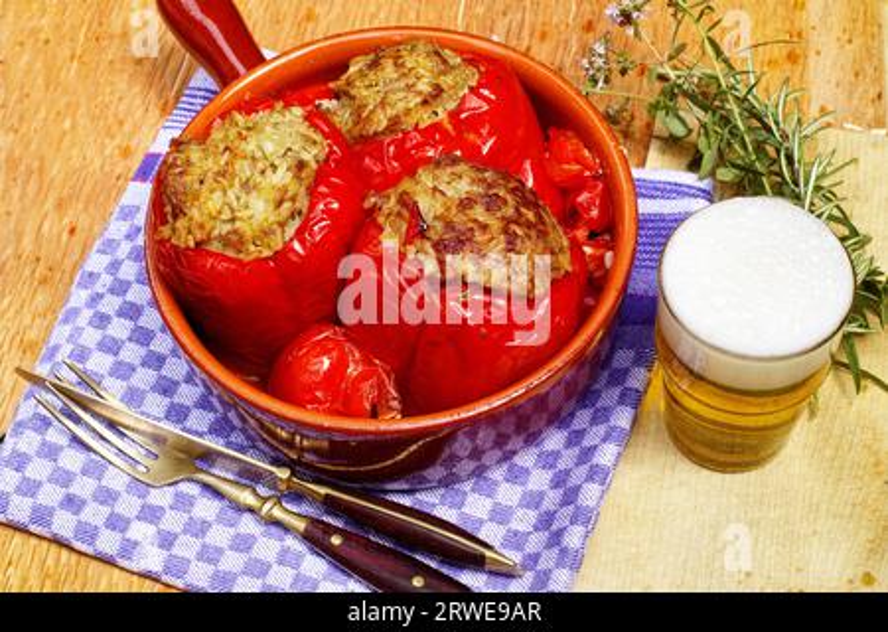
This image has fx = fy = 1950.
2.1 inches of clearance, enough for the red bell pepper near <279, 277>? Yes or no?
Answer: No.
How wide is the glass of beer near <746, 326> where the fingers would close on it (inches)? Number only.
Answer: 2.6
Guess the length of the glass of beer near <746, 326>. (Unit: inches) Number only.
Answer: 3.9
Estimate how far the red bell pepper near <279, 277> lies from the glass of beer near <746, 326> in the physical scene. (Unit: inches) Number only.
Answer: 6.7
How much length does the cherry tomato near <334, 376> have (inches)? Number only.
Answer: 1.9
